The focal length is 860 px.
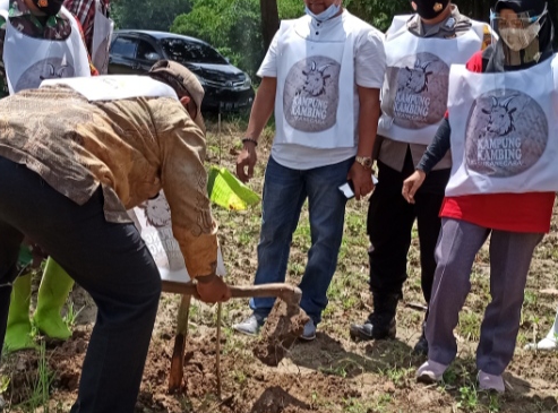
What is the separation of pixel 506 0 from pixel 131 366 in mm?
2056

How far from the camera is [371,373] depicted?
12.9 ft

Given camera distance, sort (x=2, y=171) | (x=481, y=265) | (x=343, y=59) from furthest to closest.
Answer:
(x=481, y=265)
(x=343, y=59)
(x=2, y=171)

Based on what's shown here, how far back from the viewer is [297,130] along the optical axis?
409 cm

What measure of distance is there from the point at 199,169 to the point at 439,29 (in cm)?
185

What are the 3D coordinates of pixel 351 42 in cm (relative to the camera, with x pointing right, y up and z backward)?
(34, 78, -404)

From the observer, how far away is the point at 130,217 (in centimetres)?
270

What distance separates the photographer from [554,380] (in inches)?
159

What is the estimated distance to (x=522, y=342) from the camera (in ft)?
14.9

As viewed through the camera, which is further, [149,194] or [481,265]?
[481,265]

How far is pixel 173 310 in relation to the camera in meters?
4.58

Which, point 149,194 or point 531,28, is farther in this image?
point 531,28

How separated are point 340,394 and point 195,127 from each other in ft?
4.77

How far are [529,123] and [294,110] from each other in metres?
1.10

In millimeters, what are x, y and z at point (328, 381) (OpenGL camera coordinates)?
(209, -746, -3751)

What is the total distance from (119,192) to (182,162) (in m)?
0.22

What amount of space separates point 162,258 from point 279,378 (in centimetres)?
83

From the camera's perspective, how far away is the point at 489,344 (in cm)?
380

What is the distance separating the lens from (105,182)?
2.53 m

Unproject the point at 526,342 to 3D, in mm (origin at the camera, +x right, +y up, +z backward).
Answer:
(1273, -693, -4561)

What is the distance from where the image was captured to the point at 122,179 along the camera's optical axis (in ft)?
8.79

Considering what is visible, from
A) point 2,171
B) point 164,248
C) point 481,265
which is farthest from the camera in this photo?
point 481,265

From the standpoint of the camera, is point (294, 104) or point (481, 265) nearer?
point (294, 104)
